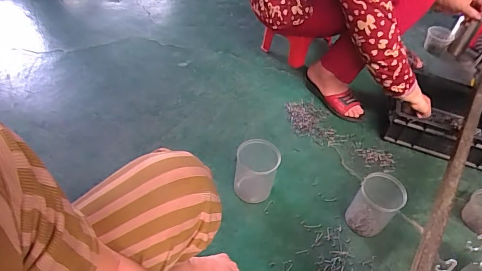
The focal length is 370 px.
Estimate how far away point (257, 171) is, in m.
0.867
